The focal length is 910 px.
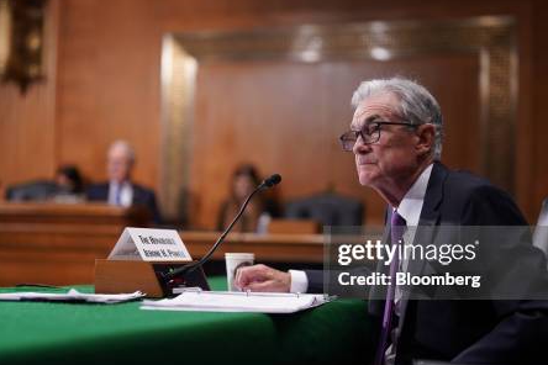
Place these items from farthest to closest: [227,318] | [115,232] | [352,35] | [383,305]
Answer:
[352,35], [115,232], [383,305], [227,318]

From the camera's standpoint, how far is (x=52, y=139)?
793cm

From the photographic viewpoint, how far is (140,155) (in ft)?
25.2

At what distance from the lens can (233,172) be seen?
7.39 m

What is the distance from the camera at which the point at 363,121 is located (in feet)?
6.82

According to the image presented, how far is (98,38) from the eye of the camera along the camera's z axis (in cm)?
790

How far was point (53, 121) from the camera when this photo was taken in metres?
7.93

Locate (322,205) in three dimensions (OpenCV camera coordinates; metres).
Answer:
(0.35, 0.16, 6.46)

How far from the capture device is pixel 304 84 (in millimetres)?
7371

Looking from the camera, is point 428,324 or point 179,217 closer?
point 428,324

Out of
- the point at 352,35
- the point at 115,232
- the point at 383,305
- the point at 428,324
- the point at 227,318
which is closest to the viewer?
the point at 227,318

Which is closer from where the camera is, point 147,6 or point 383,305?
point 383,305

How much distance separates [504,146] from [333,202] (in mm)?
1436

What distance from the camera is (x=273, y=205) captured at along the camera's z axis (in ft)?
22.8

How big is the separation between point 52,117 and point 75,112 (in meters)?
0.22

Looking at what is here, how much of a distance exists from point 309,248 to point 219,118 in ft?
8.51

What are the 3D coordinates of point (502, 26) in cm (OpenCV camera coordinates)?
(172, -117, 687)

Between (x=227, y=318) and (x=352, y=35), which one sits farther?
(x=352, y=35)

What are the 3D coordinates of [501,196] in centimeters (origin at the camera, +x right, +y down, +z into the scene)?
(45, 3, 182)

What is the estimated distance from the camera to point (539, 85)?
680 centimetres

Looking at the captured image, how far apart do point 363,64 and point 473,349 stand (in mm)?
5687

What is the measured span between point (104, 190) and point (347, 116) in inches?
77.8

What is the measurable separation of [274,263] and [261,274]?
266 cm
